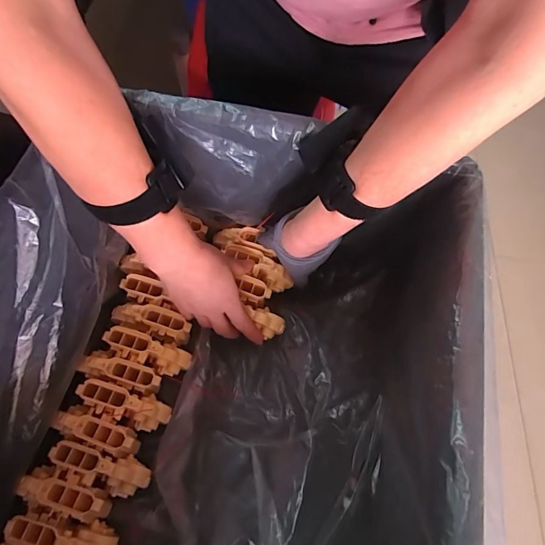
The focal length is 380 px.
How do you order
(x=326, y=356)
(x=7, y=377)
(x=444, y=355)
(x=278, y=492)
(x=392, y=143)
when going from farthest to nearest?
(x=326, y=356)
(x=278, y=492)
(x=7, y=377)
(x=444, y=355)
(x=392, y=143)

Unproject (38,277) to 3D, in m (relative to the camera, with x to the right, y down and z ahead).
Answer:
(-0.224, 0.005, 0.357)

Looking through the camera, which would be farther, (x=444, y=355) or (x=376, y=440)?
(x=376, y=440)

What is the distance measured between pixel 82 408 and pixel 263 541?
0.816ft

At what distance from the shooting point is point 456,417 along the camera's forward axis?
0.258 m

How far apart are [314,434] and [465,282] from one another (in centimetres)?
25.7

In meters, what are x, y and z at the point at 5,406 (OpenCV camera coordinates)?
(-0.257, 0.129, 0.357)

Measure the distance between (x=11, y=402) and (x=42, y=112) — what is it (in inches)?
11.30

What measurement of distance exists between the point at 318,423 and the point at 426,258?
0.233 metres

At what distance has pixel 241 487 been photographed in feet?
1.432

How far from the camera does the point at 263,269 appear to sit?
1.611 feet

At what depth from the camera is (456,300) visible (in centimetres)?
29.5

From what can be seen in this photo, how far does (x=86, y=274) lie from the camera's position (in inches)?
15.50

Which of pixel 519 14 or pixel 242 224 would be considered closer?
pixel 519 14

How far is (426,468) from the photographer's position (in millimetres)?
266

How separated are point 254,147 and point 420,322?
0.238 m

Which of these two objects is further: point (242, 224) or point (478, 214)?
point (242, 224)

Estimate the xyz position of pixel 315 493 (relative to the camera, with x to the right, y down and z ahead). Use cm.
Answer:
(4.7, 24.0, 40.6)

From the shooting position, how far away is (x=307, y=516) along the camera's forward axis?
15.63 inches

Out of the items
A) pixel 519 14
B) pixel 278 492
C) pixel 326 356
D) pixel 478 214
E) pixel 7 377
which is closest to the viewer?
pixel 519 14

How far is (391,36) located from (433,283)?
0.253 meters

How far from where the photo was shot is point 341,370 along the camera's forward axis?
0.469 m

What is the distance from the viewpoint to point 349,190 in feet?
1.001
